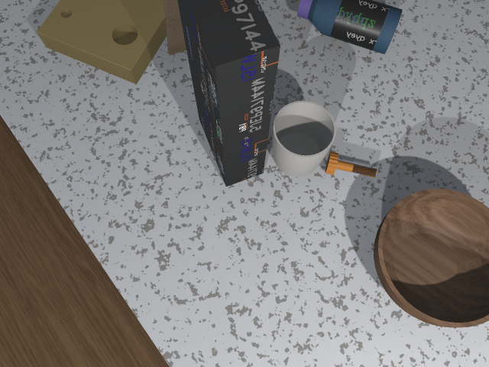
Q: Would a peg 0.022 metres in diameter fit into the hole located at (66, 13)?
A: No
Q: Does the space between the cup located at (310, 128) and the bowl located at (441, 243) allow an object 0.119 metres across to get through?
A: No
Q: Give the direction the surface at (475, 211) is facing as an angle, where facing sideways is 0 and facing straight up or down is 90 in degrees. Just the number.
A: 5
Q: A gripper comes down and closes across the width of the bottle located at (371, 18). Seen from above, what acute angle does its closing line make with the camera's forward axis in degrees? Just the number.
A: 21
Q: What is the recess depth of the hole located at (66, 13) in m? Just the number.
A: 0.005
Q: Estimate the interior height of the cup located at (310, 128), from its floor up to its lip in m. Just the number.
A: 0.059
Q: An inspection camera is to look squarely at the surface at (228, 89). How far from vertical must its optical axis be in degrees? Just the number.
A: 90
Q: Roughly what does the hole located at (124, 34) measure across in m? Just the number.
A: 0.030
